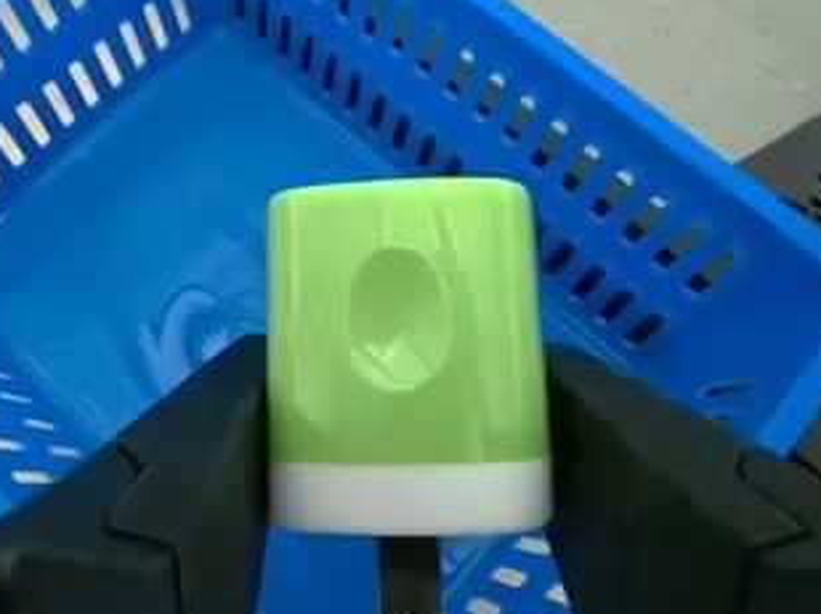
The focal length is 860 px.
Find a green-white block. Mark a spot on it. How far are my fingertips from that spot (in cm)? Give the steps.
Where the fingertips would meet: pixel (394, 368), depth ≈ 10.9 cm
Green-white block: pixel (405, 338), depth ≈ 8.0 cm
Ahead = object depth - fingertip depth = 8.0 - 10.9 = -2.9 cm
Right of the fingertips ≈ -0.2 cm
Down from the fingertips ≈ -0.8 cm
Distance = √(ahead² + right² + down²) = √((-2.9)² + (-0.2)² + (-0.8)²) = 3.0 cm
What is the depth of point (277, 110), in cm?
19.5
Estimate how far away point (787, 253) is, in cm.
12.7
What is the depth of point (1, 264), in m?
0.180
